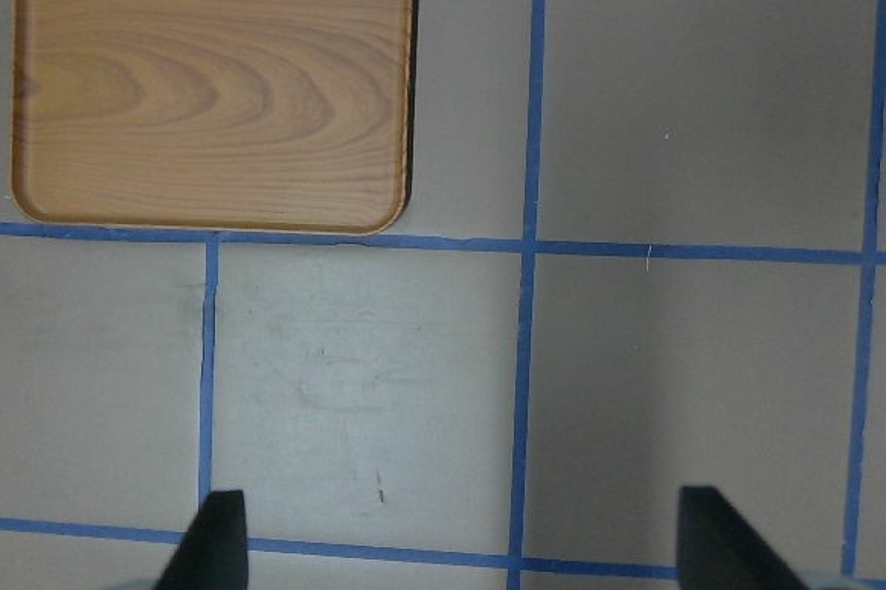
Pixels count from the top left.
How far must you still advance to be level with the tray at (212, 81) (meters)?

Approx. 0.395 m.

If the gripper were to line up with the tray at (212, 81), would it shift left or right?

Left.

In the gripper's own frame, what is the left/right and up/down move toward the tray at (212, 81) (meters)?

0.157 m left, 0.146 m up.

